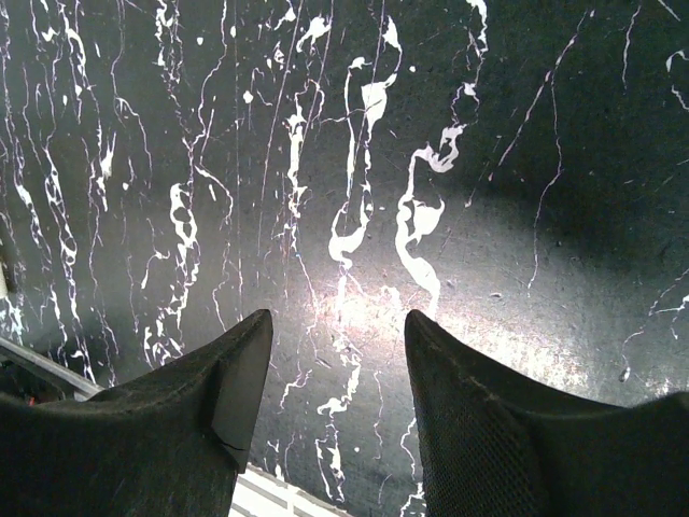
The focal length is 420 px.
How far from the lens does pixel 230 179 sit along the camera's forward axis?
260 millimetres

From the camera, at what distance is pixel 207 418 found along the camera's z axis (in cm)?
7.9

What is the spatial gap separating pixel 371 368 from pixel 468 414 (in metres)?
0.169

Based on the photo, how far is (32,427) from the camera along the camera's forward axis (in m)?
0.039

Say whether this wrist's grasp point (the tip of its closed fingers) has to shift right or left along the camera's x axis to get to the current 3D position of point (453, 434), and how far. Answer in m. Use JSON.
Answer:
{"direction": "right", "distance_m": 0.024}

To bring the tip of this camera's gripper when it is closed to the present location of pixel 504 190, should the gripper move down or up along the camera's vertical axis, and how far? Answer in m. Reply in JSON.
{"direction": "up", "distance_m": 0.051}

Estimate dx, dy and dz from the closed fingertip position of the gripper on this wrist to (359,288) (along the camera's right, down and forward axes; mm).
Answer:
(10, -6, 82)

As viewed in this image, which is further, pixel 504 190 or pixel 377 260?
pixel 377 260

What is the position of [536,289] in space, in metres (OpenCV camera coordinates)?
(0.084, 0.011, 0.185)

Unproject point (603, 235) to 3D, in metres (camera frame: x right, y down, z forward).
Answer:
(0.104, -0.011, 0.168)

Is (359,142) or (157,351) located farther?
(157,351)

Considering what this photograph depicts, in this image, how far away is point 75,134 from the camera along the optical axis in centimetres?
33.1

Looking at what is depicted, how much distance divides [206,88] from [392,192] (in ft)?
0.447

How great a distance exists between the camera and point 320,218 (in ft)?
0.768

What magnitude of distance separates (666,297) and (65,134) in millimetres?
411

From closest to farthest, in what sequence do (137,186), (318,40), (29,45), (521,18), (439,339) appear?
1. (439,339)
2. (521,18)
3. (318,40)
4. (137,186)
5. (29,45)

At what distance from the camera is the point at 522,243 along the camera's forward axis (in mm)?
184

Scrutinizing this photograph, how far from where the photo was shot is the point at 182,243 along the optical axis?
0.296m

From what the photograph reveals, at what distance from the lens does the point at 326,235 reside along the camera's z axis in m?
0.234

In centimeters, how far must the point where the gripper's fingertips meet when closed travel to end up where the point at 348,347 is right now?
9.9

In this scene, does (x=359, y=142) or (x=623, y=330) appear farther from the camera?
(x=359, y=142)

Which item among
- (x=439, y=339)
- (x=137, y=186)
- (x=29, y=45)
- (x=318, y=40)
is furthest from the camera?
(x=29, y=45)

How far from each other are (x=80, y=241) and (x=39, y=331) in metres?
0.153

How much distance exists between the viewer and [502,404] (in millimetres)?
66

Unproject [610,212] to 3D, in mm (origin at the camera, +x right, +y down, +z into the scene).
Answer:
(105, -20, 165)

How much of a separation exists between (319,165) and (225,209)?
0.077 metres

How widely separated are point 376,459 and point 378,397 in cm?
4.2
